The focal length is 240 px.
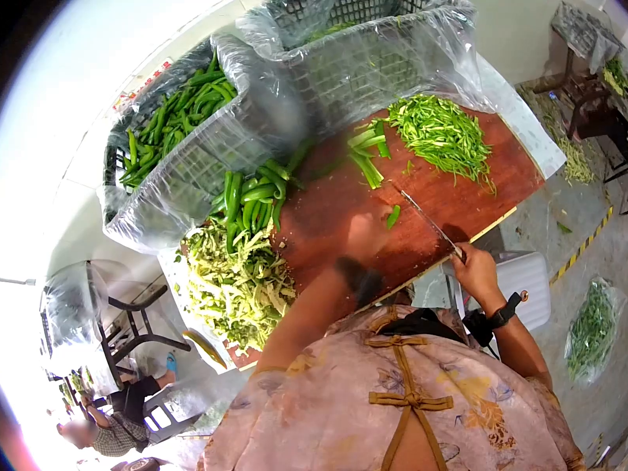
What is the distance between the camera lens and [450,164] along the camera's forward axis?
0.49 metres

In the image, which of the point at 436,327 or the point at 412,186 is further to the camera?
the point at 412,186

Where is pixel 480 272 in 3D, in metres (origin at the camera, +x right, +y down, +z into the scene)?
(0.277, 0.059, 0.331)

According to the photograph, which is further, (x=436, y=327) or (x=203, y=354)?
(x=203, y=354)

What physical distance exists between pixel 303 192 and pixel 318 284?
0.836ft

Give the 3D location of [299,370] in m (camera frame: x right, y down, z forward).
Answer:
(-0.019, 0.145, 0.231)

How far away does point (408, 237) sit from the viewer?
504 mm

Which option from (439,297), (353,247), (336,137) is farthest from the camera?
(439,297)

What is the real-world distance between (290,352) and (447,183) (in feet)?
1.60

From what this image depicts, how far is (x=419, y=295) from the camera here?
110.3 cm

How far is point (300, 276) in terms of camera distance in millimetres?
554

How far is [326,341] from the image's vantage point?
278 millimetres

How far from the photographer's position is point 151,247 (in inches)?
18.35

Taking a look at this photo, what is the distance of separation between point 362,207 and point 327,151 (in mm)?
164

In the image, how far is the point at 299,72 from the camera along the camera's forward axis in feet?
1.17

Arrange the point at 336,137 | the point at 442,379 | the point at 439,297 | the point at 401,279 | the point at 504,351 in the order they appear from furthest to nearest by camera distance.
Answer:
the point at 439,297
the point at 336,137
the point at 401,279
the point at 504,351
the point at 442,379

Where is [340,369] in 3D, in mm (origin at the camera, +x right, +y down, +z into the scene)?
(24, 138, 221)

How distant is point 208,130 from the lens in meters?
0.36

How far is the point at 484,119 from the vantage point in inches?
18.93

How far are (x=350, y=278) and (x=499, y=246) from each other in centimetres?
114.5

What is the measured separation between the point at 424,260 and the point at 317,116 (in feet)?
1.33

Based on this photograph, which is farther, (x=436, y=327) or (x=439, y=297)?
(x=439, y=297)

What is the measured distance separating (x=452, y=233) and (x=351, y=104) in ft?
1.28
